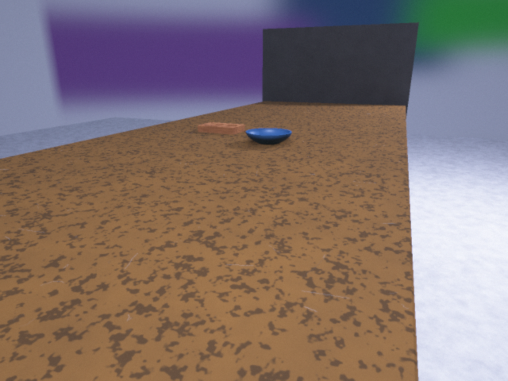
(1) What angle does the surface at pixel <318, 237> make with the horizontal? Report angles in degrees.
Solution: 0
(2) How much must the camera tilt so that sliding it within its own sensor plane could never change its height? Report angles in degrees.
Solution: 72
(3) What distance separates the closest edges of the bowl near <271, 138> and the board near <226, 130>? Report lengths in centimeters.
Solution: 8
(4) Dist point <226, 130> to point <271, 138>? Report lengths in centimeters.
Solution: 19
